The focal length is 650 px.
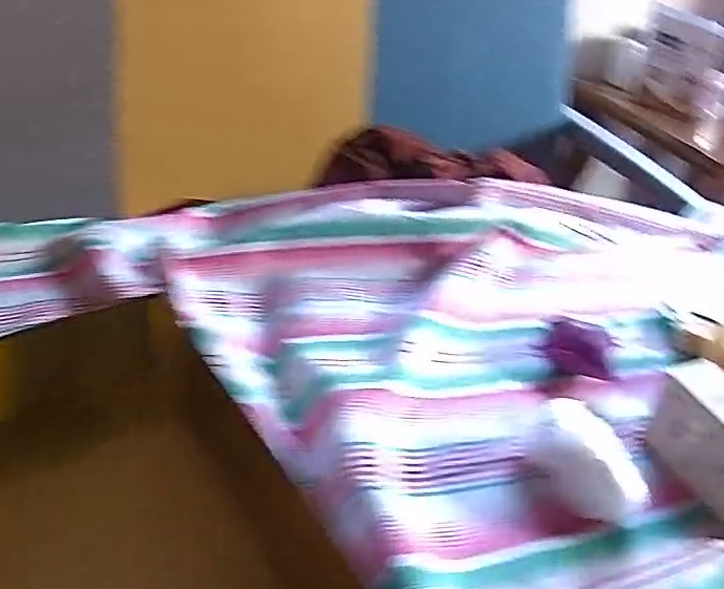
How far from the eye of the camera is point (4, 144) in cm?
85.6

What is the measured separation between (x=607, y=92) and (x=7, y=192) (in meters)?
1.162

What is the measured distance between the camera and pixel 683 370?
0.352 metres

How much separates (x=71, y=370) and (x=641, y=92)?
4.202ft

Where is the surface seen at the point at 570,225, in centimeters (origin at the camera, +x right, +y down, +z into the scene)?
(19.5, -7.2, 59.1)

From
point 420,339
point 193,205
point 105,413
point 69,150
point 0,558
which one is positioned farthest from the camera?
point 69,150

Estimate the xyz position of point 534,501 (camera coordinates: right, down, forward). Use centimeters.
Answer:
(8.9, 10.2, 30.7)

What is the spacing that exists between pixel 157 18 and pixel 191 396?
0.744 m

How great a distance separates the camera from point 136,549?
0.842 ft

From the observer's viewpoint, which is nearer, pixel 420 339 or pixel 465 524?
pixel 465 524

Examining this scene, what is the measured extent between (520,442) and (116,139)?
2.583ft

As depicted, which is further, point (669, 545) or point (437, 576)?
point (669, 545)

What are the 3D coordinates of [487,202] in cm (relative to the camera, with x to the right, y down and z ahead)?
(10.9, -8.4, 56.2)

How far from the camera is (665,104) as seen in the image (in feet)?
4.024

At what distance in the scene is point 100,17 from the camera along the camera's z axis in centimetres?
84.1

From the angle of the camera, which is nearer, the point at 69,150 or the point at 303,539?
the point at 303,539

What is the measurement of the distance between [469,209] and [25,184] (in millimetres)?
697

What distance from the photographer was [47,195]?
90.3cm

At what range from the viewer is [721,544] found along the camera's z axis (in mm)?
298

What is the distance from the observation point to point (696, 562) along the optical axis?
28.5 cm

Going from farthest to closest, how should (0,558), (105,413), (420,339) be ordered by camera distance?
(420,339), (105,413), (0,558)

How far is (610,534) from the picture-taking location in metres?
0.295

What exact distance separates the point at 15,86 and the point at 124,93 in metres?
0.169
